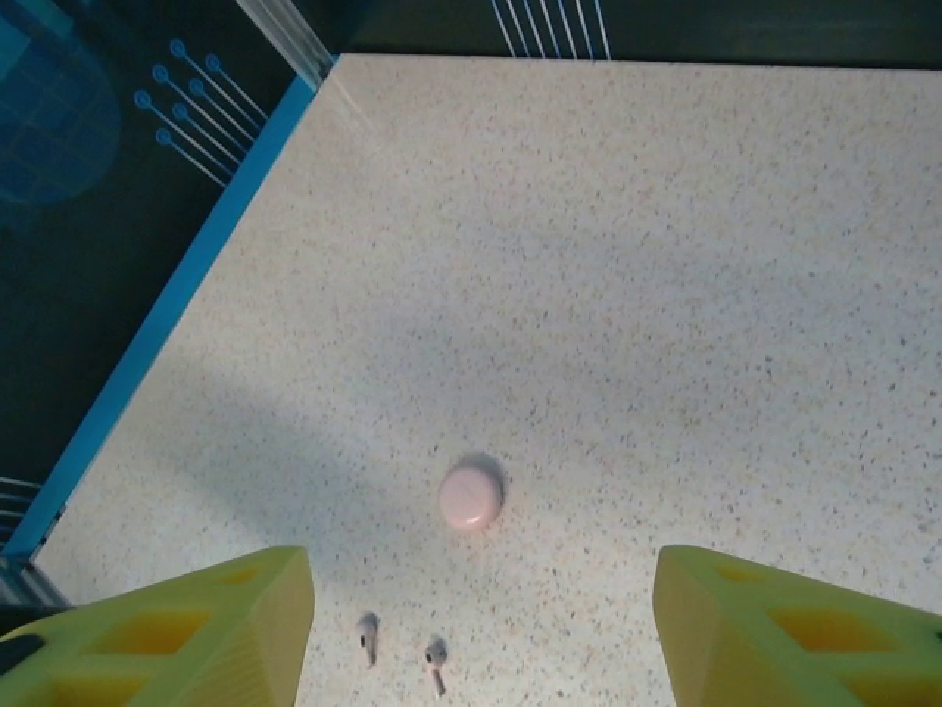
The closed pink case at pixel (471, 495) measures 2 inches across.
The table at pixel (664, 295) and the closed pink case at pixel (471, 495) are 8 inches apart.
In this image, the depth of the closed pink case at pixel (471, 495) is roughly 17 inches.
